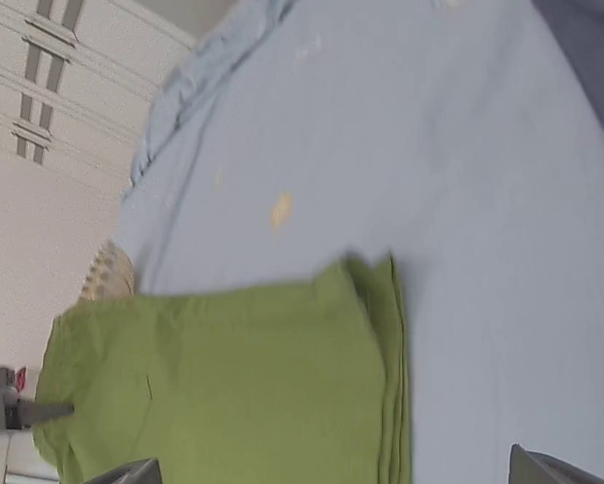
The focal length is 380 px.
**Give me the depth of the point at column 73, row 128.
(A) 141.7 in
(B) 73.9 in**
B

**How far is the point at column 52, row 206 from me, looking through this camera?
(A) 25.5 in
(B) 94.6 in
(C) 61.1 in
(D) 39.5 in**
B

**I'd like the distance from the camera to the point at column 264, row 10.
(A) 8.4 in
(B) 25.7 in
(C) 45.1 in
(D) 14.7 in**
B

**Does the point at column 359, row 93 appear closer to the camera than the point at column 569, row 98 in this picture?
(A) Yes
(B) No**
B

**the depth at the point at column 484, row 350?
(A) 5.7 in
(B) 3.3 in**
A

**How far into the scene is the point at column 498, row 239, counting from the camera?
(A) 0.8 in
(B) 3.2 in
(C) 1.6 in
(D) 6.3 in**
D

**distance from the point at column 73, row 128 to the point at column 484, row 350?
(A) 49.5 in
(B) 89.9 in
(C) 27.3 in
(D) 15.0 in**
B

